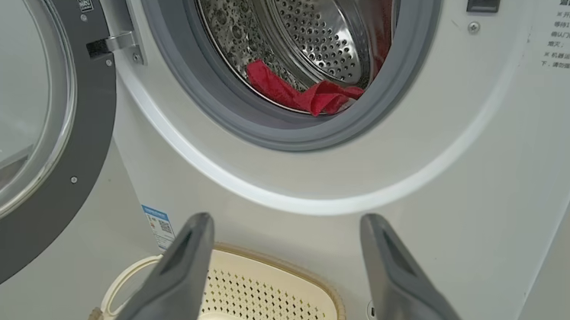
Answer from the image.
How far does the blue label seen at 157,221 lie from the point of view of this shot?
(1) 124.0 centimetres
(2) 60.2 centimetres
2
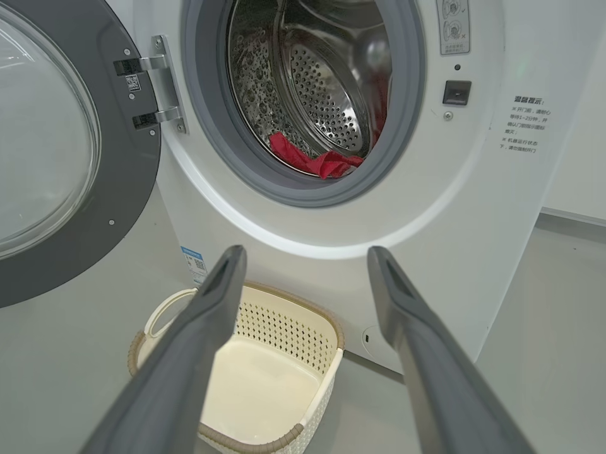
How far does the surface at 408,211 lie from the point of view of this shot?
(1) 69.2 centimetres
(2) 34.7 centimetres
2
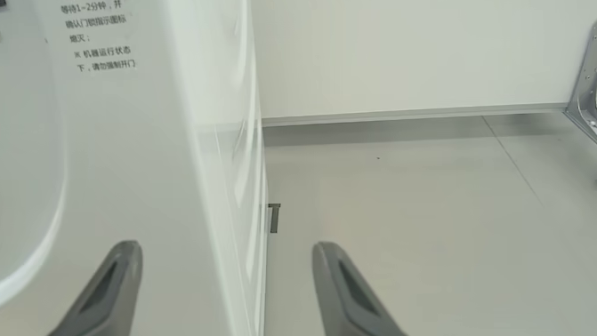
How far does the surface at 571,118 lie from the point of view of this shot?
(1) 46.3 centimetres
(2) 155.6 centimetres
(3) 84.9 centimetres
3
